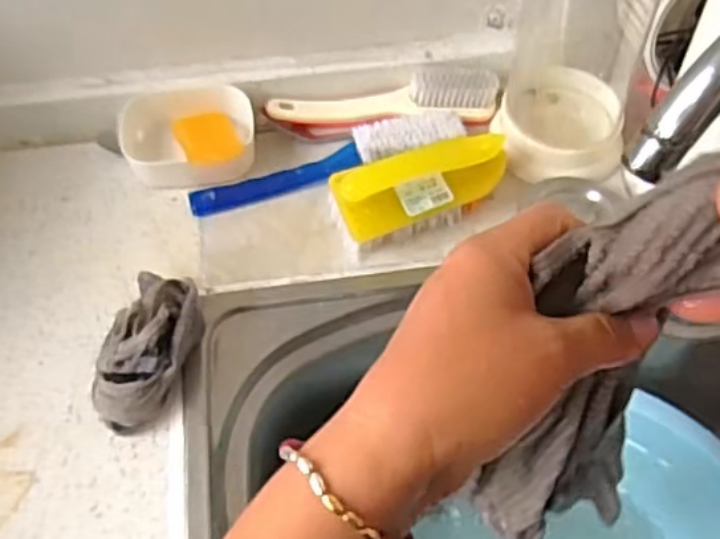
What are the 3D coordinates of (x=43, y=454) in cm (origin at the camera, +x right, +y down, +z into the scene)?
(-20.9, 12.2, 55.6)

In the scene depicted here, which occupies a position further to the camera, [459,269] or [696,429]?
[696,429]

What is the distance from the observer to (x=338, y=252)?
0.64m

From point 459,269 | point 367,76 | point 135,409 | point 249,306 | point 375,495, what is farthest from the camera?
point 367,76

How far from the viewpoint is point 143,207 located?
670mm

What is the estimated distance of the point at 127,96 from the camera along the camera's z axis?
2.283 ft

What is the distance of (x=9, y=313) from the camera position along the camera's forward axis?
61.5cm

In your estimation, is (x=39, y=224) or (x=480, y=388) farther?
(x=39, y=224)

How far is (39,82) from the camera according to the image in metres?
0.69

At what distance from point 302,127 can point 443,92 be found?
125 millimetres

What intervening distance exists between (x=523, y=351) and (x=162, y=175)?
1.524 ft

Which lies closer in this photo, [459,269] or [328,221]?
[459,269]

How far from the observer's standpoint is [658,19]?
0.59 m

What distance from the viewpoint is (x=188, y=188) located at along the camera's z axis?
26.50 inches

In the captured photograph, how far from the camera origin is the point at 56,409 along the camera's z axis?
572 millimetres

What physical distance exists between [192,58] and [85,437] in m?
0.32

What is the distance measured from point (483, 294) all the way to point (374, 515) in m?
0.08

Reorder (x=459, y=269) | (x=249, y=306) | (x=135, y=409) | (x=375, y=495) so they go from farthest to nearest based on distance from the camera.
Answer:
(x=249, y=306) > (x=135, y=409) > (x=459, y=269) > (x=375, y=495)

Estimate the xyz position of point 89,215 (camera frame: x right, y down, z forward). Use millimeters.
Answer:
(-217, -44, 664)

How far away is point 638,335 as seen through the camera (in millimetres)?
309

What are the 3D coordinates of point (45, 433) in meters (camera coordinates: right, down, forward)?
(-0.210, 0.109, 0.563)

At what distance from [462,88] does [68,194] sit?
34.0cm

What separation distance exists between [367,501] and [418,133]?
0.46 metres
